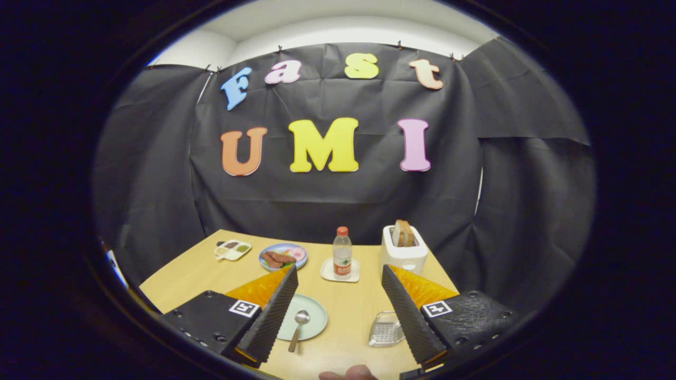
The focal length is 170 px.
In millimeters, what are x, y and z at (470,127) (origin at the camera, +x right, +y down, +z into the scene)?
(690, -402, 652)

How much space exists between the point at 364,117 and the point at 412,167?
0.37 metres

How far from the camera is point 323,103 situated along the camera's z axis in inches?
29.64

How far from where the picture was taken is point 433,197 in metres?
0.79

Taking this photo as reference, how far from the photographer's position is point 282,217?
34.54 inches

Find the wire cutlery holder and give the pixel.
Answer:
(385, 330)

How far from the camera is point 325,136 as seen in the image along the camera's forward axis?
0.79 m

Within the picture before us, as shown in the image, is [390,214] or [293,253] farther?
[390,214]

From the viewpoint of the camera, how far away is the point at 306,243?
78.8 cm

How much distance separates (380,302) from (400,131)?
0.82 meters

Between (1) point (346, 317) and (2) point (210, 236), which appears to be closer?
(1) point (346, 317)

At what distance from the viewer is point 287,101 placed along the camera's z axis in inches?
29.75

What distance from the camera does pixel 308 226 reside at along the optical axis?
0.88m

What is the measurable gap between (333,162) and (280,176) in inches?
11.35

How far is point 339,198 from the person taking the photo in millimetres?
842

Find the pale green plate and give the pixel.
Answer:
[315,316]

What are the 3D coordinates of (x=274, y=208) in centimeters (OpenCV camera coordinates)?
(-36.9, 9.6, 87.0)

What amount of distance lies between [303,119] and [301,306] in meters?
0.90

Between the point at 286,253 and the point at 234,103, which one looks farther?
the point at 234,103
